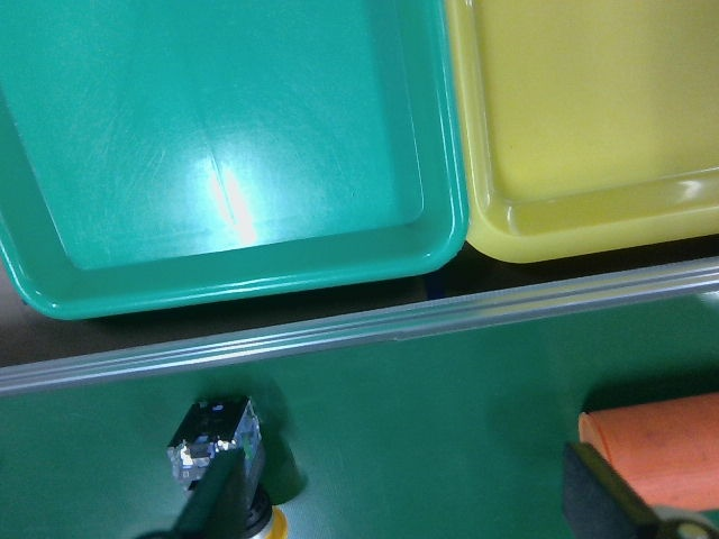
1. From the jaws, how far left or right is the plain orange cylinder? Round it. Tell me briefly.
Maybe 0.11 m right.
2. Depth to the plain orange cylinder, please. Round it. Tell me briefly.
Somewhere near 0.22 m.
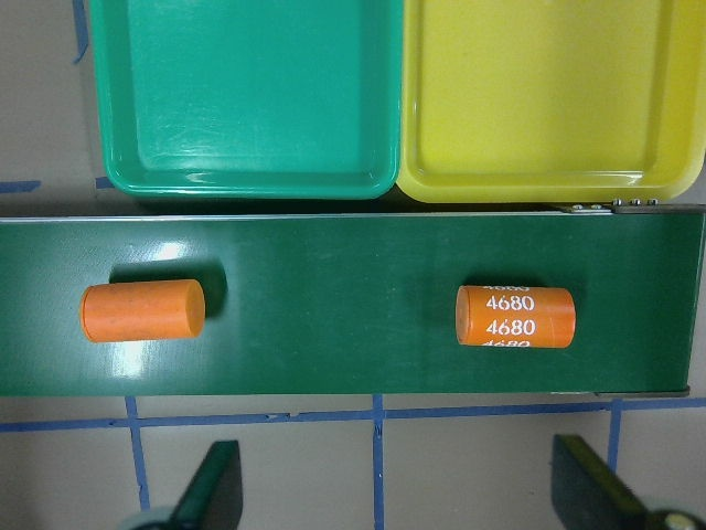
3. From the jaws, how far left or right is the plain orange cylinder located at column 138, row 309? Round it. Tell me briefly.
Maybe 0.18 m left.
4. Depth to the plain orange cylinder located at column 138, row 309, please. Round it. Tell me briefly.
Somewhere near 0.39 m.
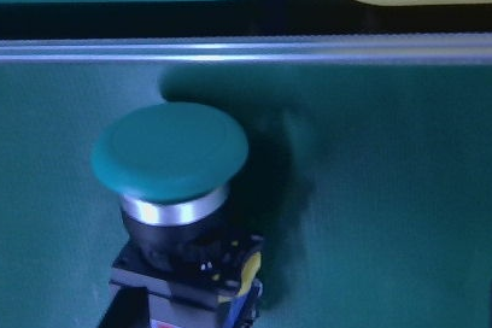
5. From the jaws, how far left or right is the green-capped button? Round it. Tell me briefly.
Maybe 0.04 m left.
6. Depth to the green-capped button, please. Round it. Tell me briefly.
Somewhere near 0.14 m.
